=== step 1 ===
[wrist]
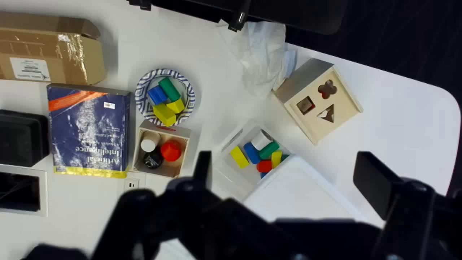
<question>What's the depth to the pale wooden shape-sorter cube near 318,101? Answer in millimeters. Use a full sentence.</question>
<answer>The estimated depth of the pale wooden shape-sorter cube near 318,101 from the camera is 623 mm.</answer>
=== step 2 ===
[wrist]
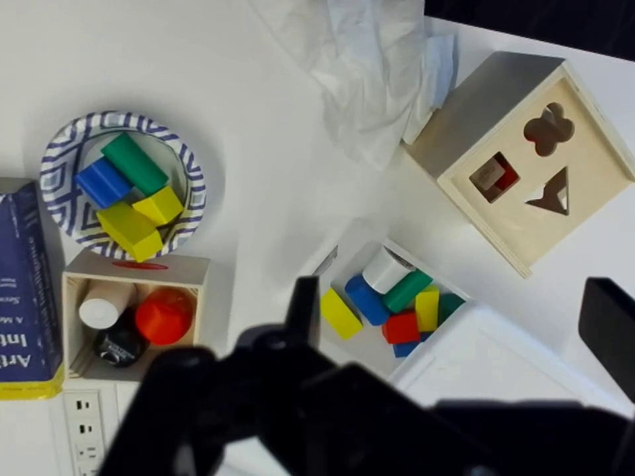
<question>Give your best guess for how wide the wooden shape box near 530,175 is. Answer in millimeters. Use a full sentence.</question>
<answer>The width of the wooden shape box near 530,175 is 145 mm.</answer>
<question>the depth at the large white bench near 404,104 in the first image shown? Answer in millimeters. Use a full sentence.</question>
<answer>The distance between the lens and the large white bench near 404,104 in the first image shown is 771 mm.</answer>
